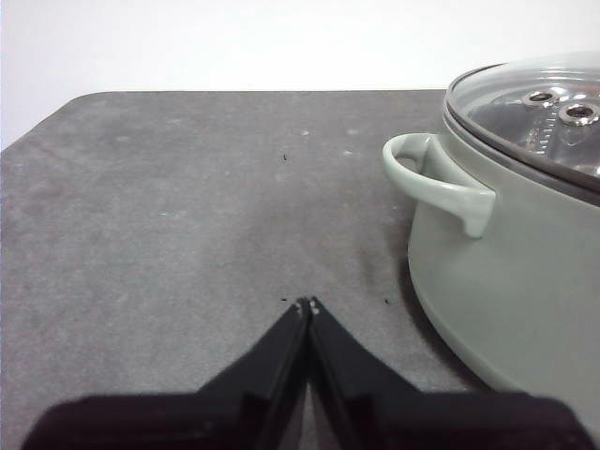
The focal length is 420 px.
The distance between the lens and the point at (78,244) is 0.353 meters.
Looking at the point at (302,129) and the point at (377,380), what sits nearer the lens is the point at (377,380).
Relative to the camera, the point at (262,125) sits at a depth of 0.590 meters.
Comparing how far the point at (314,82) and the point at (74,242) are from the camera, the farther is the point at (314,82).
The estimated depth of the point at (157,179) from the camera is 0.451 meters.
